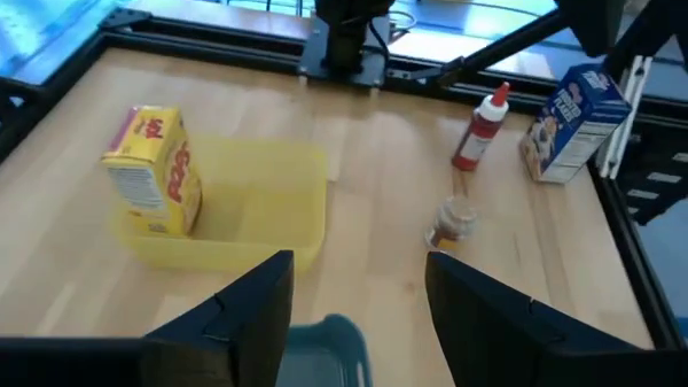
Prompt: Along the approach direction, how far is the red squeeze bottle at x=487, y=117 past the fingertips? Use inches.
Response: Roughly 12.6 inches.

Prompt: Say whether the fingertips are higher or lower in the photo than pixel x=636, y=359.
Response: In the photo, the fingertips appear higher than pixel x=636, y=359.

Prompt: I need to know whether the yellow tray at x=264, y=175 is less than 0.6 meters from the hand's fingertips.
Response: Yes.

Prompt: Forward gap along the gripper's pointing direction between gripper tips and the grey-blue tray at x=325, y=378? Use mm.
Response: 145 millimeters along the approach axis.

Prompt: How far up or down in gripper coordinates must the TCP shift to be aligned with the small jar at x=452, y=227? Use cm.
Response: The gripper's vertical error to the small jar at x=452, y=227, expressed in its own frame, is 9.1 centimeters down.

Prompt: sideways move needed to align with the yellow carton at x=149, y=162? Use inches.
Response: 5.6 inches left, more or less.

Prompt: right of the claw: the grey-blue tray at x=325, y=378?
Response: No.

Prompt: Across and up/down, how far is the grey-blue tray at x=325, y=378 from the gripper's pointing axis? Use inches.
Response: It's 0.4 inches left and 7.5 inches down in the gripper's frame.

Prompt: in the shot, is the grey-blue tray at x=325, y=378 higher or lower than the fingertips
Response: The grey-blue tray at x=325, y=378 is lower in the shot.

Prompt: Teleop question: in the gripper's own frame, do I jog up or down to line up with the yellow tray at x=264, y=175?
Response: In the end effector's frame, pointing straight at the yellow tray at x=264, y=175 requires the gripper to move down.

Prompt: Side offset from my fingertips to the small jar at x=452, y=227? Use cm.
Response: Probably 11.4 centimeters right.

